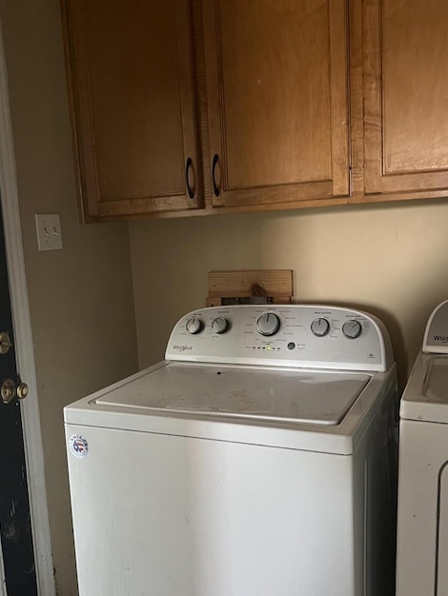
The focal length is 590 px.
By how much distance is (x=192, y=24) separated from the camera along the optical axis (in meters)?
1.69

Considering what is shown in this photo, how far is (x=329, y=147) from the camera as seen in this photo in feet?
5.18

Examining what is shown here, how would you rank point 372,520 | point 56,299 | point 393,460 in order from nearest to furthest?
point 372,520 < point 393,460 < point 56,299

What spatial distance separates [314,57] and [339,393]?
86cm

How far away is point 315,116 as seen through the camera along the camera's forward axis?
62.3 inches

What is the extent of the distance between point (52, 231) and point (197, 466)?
0.95m

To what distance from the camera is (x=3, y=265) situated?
1.68m

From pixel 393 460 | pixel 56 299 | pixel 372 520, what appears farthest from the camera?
pixel 56 299

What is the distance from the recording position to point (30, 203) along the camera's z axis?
1.78 m

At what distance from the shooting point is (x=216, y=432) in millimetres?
1245

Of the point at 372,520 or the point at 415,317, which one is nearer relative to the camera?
the point at 372,520

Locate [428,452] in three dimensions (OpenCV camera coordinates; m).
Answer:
(0.39, 0.30, 1.14)

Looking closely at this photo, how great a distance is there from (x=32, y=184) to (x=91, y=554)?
108 cm

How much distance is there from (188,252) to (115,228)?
0.28 m

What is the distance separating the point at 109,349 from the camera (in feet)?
6.93

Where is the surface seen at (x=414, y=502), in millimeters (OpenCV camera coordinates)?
(372, 401, 1167)

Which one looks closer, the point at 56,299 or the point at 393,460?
the point at 393,460

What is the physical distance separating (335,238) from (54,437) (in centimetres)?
109

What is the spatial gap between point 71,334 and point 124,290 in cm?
33

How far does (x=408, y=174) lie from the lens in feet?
4.97

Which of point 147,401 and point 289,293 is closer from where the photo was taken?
point 147,401

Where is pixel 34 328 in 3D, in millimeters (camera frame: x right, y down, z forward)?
(-579, 95, 1785)

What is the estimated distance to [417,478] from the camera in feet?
3.79
